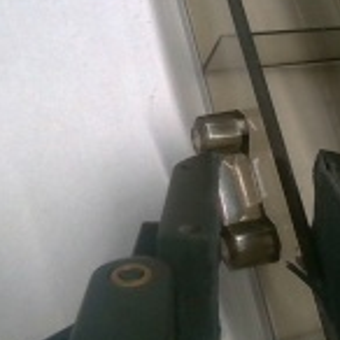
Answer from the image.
Between point (327, 259) and point (129, 64), the one more in the foreground is point (327, 259).
Of point (117, 73) and point (327, 206), the shallower in depth is point (327, 206).
Between point (255, 194) and point (278, 82), the one that comes first in depth is point (255, 194).
The scene depth at point (147, 68) is 13.2 centimeters.
Measured in 3D, the distance from point (147, 68) to point (327, 259) is 7.1 centimeters.
The real-world distance between point (129, 64) and point (327, 206) is approximately 6.7 centimeters.
